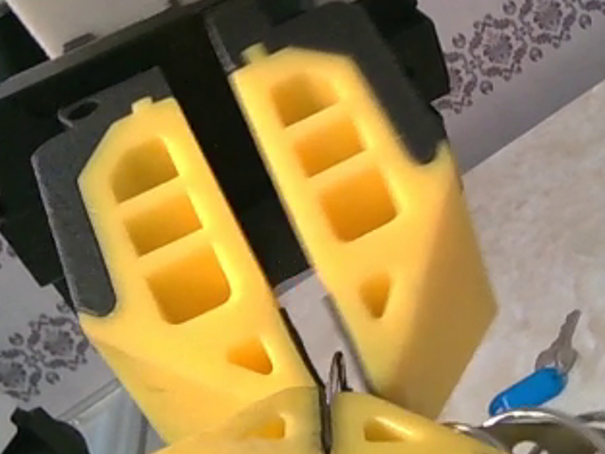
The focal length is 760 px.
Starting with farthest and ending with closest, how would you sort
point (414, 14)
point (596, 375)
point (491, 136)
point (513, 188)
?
point (491, 136)
point (513, 188)
point (596, 375)
point (414, 14)

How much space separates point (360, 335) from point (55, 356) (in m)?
0.756

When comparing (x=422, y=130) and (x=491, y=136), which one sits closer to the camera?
(x=422, y=130)

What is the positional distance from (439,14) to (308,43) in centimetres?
62.9

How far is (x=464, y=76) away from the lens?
29.41 inches

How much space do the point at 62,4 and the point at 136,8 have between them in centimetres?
1.5

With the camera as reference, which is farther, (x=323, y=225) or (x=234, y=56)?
(x=234, y=56)

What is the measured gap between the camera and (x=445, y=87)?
175mm

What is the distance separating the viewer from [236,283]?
11.0 cm

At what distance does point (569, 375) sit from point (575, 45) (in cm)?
42.1

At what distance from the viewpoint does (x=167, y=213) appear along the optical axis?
0.120 meters

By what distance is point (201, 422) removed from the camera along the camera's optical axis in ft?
0.351

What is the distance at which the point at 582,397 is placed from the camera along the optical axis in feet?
1.412

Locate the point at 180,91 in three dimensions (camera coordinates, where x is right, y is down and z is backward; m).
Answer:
(-0.024, -0.027, -0.151)

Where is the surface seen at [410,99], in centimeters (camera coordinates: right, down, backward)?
(1.7, -2.0, -12.0)

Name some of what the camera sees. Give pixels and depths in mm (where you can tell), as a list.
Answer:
- keyring (555, 364)
- key (524, 389): 453 mm

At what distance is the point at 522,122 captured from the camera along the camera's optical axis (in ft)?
2.530

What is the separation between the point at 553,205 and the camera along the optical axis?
1.946 ft
